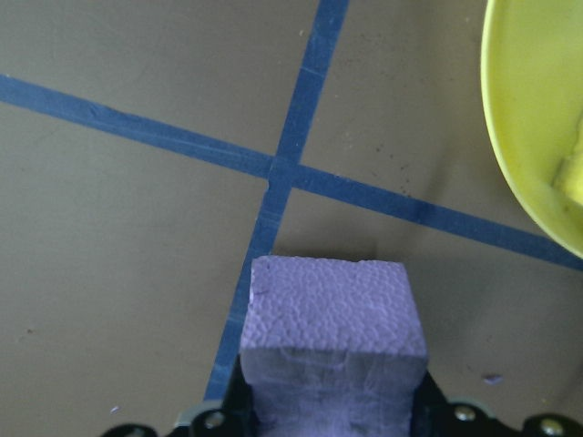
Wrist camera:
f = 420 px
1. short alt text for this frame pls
Purple block at gripper, yellow dish nearby
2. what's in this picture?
A wrist camera view of a pale purple block at the gripper, above a grey-brown surface marked with crossing blue tape, with part of a round yellow dish on the right holding something yellow.
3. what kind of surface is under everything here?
Flat grey-brown surface with blue tape lines
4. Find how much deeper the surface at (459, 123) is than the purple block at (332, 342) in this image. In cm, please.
About 4.4 centimeters.
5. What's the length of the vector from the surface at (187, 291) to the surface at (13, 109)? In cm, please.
About 10.4 centimeters.
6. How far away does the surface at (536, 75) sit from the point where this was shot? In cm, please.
About 15.6 centimeters.
